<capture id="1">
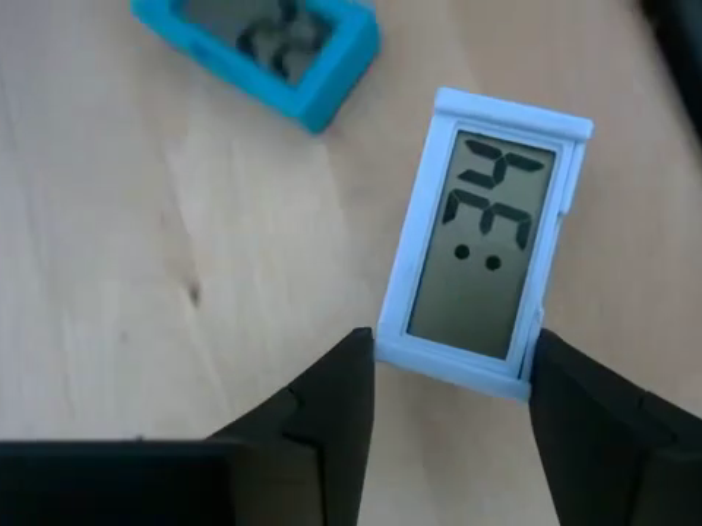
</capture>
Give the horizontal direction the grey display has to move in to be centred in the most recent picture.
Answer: Left
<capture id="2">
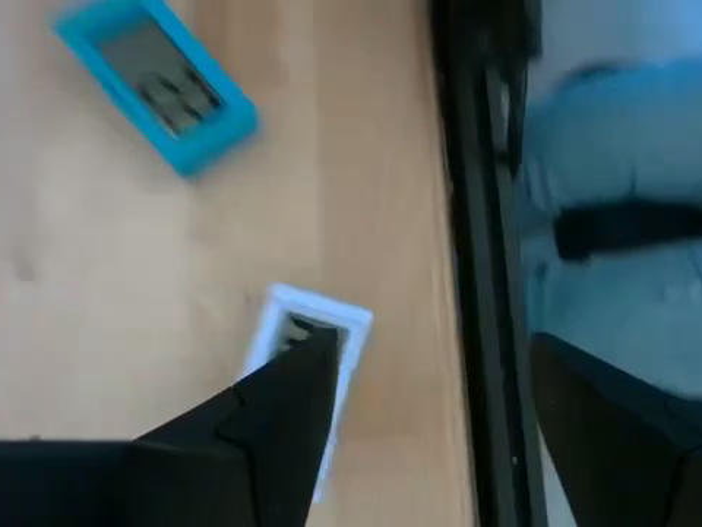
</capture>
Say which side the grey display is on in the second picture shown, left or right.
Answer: Left
